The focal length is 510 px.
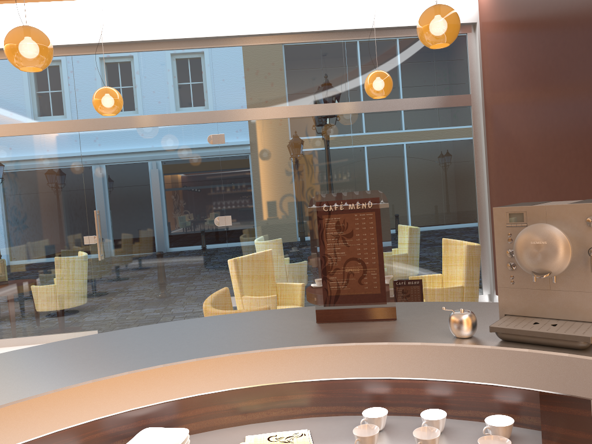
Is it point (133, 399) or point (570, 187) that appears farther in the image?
point (570, 187)

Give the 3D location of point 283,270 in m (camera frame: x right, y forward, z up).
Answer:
(-0.15, 6.36, -0.61)

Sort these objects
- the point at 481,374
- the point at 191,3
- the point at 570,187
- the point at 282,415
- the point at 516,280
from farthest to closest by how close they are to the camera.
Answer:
the point at 191,3
the point at 570,187
the point at 282,415
the point at 516,280
the point at 481,374

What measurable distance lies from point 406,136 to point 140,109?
3267mm

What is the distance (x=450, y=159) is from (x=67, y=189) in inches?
185

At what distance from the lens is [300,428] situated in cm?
153

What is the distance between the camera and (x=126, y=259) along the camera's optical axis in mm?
6212

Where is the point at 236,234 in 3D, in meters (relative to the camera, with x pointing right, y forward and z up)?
(-0.73, 6.30, -0.15)

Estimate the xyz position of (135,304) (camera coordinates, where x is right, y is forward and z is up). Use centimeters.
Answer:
(-195, 624, -101)

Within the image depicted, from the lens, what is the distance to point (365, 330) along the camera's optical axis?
1525mm

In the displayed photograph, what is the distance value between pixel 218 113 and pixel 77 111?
1.66 metres

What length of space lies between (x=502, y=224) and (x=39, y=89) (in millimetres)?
6092

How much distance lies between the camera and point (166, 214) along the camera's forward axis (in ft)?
20.4

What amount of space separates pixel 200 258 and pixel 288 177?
1.46 metres

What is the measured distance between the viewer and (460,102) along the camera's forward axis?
643 cm

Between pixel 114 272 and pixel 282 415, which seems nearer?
pixel 282 415

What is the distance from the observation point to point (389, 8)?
20.5 feet

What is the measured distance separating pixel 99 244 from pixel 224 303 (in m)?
3.72

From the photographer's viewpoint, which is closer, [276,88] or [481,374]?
[481,374]

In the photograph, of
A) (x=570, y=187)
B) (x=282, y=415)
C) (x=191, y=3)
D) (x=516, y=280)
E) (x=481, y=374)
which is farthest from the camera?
(x=191, y=3)

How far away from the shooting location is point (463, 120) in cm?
645

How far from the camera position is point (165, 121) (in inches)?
243

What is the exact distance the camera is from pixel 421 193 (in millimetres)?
6447
